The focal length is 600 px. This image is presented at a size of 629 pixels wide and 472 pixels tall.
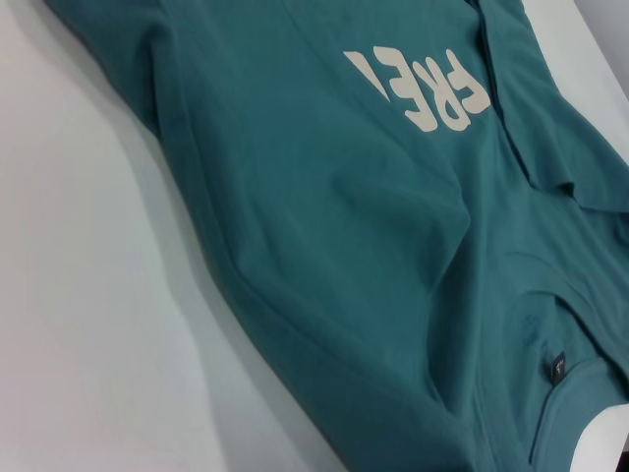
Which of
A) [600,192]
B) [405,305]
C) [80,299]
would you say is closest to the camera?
[80,299]

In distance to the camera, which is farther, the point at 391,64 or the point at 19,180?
the point at 391,64

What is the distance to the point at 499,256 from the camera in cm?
33.6

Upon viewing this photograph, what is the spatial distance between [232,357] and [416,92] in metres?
0.218

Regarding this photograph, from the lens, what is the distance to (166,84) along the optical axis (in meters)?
0.195

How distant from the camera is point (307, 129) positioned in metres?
0.248

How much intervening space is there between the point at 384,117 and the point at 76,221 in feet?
0.596

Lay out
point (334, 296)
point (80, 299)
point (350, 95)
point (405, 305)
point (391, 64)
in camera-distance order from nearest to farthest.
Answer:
point (80, 299) → point (334, 296) → point (405, 305) → point (350, 95) → point (391, 64)

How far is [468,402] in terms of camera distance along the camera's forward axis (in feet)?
0.817

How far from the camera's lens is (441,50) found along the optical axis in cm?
39.7

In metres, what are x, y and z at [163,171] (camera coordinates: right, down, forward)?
(-0.048, -0.023, 0.199)

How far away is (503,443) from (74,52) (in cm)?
23.0

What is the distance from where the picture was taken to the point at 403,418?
208 millimetres

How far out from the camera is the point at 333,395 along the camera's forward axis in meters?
0.200

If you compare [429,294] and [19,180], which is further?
[429,294]

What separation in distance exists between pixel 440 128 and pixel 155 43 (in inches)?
7.96

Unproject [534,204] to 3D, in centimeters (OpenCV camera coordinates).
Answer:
(15.2, -2.4, 40.8)

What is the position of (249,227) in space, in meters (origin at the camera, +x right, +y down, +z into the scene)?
(-0.020, -0.004, 0.198)

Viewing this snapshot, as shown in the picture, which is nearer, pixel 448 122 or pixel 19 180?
pixel 19 180

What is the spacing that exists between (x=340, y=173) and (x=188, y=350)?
10.9 cm

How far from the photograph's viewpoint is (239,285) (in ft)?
0.636

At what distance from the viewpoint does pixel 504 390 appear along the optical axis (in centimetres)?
28.2
